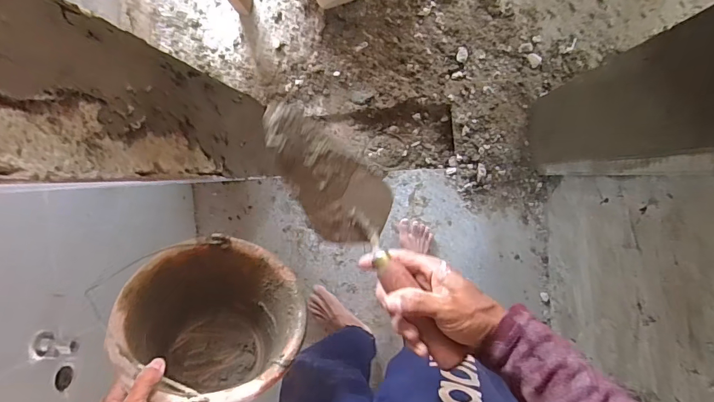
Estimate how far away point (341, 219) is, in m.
0.398
